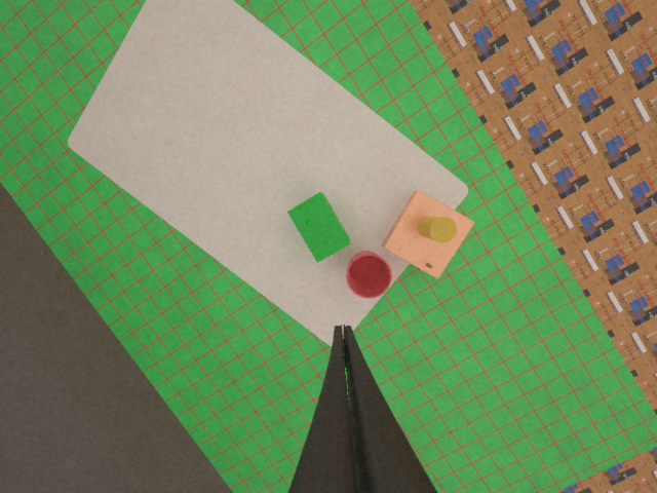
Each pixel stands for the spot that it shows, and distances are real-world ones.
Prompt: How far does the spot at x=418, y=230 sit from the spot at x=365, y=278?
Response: Roughly 3 inches.

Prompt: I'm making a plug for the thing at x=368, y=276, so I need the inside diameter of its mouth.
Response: Roughly 2 inches.

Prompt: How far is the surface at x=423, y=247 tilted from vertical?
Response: Roughly 90 deg.

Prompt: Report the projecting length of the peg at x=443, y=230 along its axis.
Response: Roughly 2 inches.

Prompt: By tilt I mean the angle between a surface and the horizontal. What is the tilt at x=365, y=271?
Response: Roughly 0 deg.

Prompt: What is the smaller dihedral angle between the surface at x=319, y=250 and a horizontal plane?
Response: Roughly 1 deg.

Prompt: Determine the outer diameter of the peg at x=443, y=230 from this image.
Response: Roughly 1 inch.

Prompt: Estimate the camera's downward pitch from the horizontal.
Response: Roughly 82 deg.

